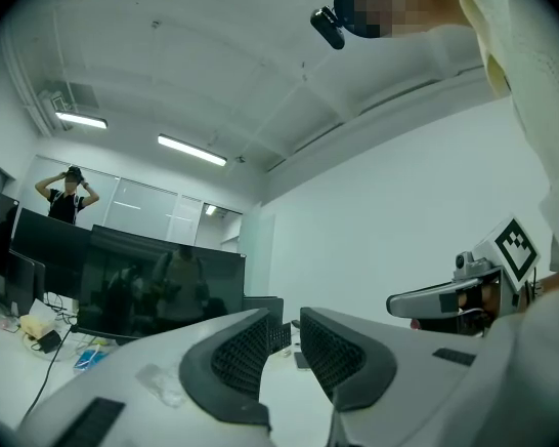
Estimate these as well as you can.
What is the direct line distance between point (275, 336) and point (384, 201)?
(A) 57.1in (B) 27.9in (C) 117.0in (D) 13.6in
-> (A)
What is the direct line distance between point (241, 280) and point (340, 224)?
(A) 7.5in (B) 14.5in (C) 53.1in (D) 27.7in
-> (C)
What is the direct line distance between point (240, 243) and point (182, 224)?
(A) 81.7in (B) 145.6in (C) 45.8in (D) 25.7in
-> (C)
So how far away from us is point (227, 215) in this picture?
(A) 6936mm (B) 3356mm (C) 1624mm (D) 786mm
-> (B)
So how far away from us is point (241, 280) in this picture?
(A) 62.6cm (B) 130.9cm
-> (A)
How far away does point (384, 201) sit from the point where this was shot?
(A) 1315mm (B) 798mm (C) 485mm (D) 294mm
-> (A)
